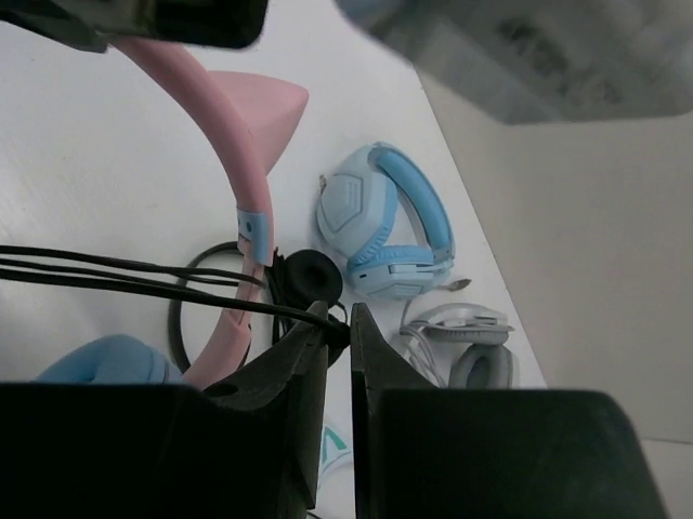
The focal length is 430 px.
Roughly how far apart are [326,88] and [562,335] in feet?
1.933

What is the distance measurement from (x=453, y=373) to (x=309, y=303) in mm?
307

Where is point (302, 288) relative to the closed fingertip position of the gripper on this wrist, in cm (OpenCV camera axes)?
(-4.6, 1.2, 26.6)

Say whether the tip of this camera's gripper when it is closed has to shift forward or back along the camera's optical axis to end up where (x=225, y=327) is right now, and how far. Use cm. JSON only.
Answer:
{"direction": "forward", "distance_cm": 3.5}

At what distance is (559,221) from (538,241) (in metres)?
0.051

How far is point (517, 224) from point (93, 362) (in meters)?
0.676

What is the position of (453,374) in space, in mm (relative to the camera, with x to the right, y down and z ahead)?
(142, 174, 622)

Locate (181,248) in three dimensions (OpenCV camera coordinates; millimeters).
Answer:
(-160, -8, 388)

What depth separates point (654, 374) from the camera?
2.278ft

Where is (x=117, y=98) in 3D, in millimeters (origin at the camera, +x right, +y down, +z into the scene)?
(-212, -140, 373)

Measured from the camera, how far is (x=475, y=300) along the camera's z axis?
71.1 cm

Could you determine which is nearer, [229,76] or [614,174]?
[229,76]

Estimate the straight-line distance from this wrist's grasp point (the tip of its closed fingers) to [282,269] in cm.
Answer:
28.0

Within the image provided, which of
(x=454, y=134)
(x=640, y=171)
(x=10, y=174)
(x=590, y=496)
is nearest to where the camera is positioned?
(x=590, y=496)

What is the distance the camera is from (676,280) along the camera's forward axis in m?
0.613

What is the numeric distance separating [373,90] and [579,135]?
0.305m

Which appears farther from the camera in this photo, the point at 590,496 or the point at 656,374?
the point at 656,374

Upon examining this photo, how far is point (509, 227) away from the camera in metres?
0.734

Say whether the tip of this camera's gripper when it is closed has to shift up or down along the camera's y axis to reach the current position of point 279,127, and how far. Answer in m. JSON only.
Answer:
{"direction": "up", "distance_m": 0.073}

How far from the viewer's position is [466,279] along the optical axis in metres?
0.680

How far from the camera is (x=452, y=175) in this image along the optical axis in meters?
0.727

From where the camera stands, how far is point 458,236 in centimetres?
70.8

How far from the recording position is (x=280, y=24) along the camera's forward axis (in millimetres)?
520

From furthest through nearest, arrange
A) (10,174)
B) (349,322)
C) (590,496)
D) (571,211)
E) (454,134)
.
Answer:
1. (454,134)
2. (571,211)
3. (10,174)
4. (349,322)
5. (590,496)

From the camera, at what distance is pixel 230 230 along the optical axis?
0.426 m

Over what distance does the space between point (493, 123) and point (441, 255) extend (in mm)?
247

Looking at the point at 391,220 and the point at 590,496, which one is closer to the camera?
the point at 590,496
